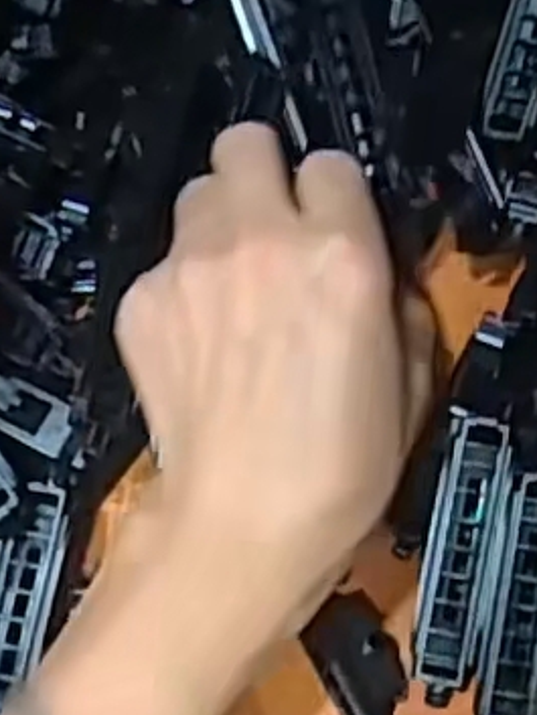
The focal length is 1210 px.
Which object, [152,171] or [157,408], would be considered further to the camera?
[152,171]

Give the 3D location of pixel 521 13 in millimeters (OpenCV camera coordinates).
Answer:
(74, -100, 366)

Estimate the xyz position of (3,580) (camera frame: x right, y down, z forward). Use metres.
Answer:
(-0.075, 0.063, 0.338)

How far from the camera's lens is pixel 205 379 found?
29.3cm

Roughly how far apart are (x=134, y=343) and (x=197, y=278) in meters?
0.024

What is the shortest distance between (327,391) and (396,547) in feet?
0.267

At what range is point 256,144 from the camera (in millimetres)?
324

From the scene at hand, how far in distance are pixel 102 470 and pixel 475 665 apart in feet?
0.386

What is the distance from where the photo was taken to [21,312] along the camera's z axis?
14.03 inches

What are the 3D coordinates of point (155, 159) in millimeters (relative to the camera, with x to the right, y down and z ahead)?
(-32, -55, 347)

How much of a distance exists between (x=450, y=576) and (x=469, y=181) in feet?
0.394

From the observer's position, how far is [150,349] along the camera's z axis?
0.987ft

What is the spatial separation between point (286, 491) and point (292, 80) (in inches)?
5.81

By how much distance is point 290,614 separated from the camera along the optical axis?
0.280m

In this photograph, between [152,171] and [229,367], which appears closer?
[229,367]

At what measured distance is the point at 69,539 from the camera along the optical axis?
1.118ft

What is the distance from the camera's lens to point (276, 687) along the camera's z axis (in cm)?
33.7

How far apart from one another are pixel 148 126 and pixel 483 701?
0.185 metres

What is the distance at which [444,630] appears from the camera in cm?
32.9

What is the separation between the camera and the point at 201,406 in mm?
293
